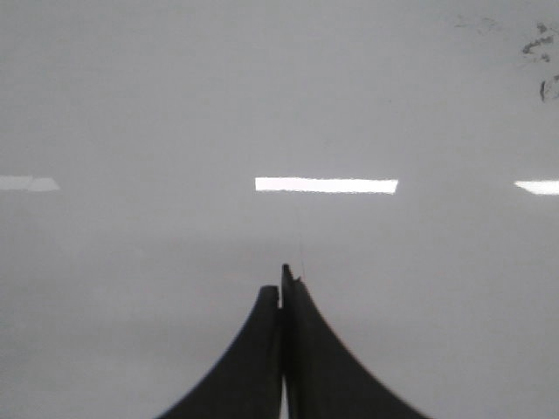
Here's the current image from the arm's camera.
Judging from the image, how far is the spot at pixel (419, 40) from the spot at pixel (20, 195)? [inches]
about 12.6 in
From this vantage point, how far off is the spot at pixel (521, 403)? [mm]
about 307 mm
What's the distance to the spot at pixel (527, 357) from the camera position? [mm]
about 309 mm
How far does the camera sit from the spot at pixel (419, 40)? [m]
about 0.322 m
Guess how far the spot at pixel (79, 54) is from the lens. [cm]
about 32.5 cm
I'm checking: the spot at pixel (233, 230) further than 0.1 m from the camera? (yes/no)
yes
